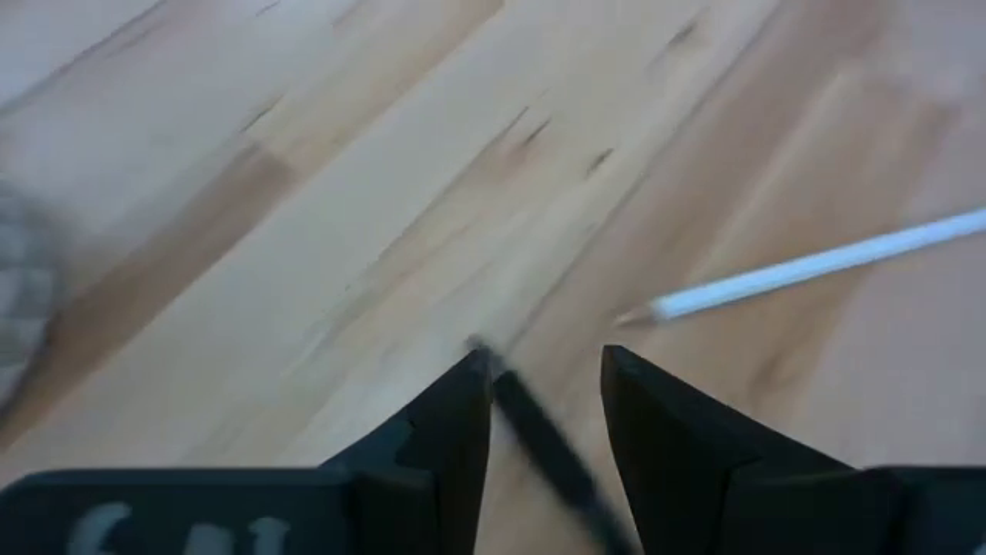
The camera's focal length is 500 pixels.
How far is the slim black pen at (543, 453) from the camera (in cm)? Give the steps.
Real size ≈ 1.2 cm
Opposite edges: (530, 463), (565, 438)
Size in the image = √((565 - 530)² + (463 - 438)²) = 43 px
Depth = focal length · real size / size in the image = 500 · 1.2 / 43 = 14.0 cm
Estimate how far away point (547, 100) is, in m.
0.198
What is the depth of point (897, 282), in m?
0.160
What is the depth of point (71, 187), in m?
0.190
